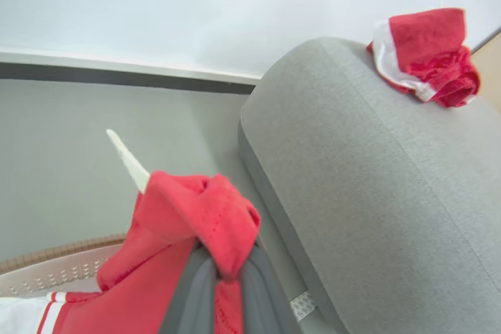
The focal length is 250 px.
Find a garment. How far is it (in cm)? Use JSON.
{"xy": [421, 58], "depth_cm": 33.9}
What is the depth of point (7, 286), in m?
0.238
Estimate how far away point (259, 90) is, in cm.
49.8
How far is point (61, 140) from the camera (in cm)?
47.1
